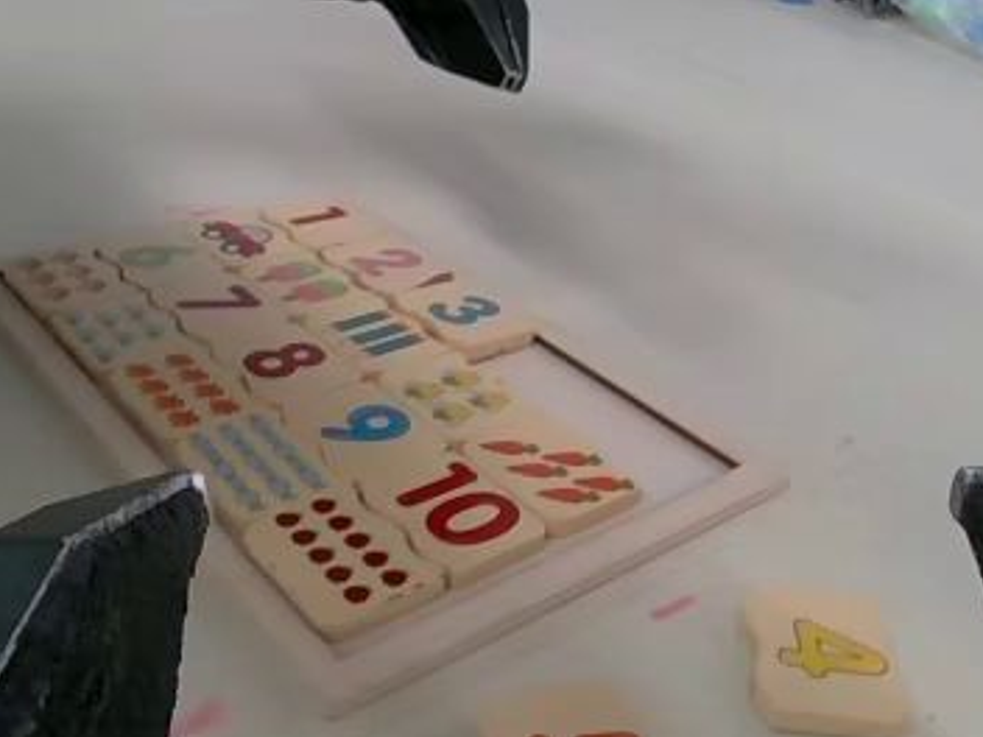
Input: Given the location of the number tile located at [828, 674], what camera-frame translation (left/right, up/down, forward/back) would bring the puzzle board located at [425, 470] to it?
[A] 3 in to the right; 1 in up; 2 in back
[B] 3 in to the right; 1 in down; 2 in back
[C] 3 in to the left; 1 in down; 2 in back
[D] 3 in to the left; 1 in up; 2 in back
Output: B
Input: Is the measured width of the number tile below 0.62 in?
[A] No
[B] Yes
Output: A
